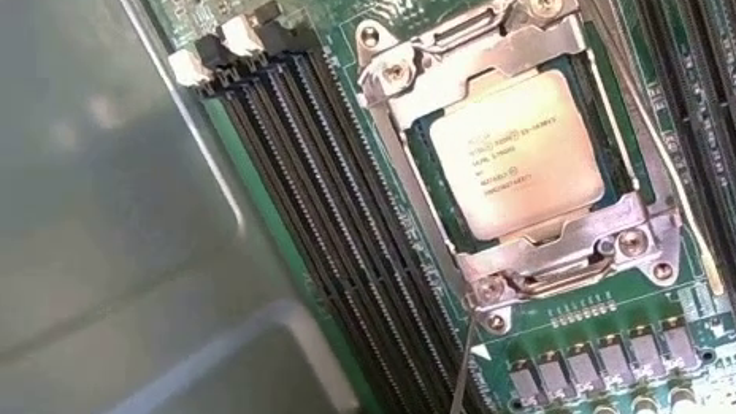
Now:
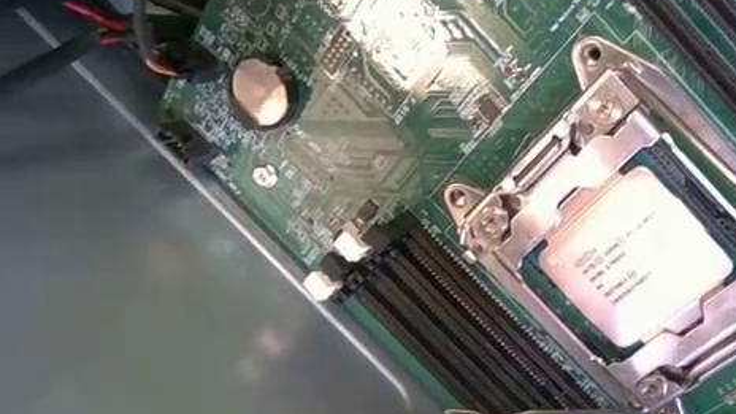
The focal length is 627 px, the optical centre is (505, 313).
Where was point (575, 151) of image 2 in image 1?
[503, 32]
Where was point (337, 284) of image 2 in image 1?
[206, 74]
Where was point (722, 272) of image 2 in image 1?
[592, 197]
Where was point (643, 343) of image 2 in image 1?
[499, 242]
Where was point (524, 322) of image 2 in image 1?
[391, 189]
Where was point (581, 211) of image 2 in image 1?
[487, 93]
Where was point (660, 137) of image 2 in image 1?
[585, 50]
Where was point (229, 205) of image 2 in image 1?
out of view
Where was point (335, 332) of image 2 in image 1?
[184, 127]
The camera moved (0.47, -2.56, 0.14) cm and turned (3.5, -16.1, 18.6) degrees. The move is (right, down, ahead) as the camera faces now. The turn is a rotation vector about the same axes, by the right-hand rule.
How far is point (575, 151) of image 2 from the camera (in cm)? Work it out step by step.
In image 1: (503, 32)
Lens distortion: small
Without the rotation = (503, 32) rotated by (-3.5, 16.1, -18.6) degrees = (593, 58)
Disparity in y = 58 - 151 = -93 px
Pixels from centre = 58 - 313 = -255 px
Depth = (focal length × move down - pixels from centre × move ahead) / disparity = (627 × (-2.56) - (-255) × 0.14) / (-93) = (-1605.12 - (-35.7)) / (-93) = -1569.42 / (-93) = 16.9 cm
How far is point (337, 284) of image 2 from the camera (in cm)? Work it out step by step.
In image 1: (206, 74)
Lens distortion: small
Without the rotation = (206, 74) rotated by (-3.5, 16.1, -18.6) degrees = (355, 206)
Disparity in y = 206 - 284 = -78 px
Pixels from centre = 206 - 313 = -107 px
Depth = (focal length × move down - pixels from centre × move ahead) / disparity = (627 × (-2.56) - (-107) × 0.14) / (-78) = (-1605.12 - (-14.98)) / (-78) = -1590.14 / (-78) = 20.4 cm
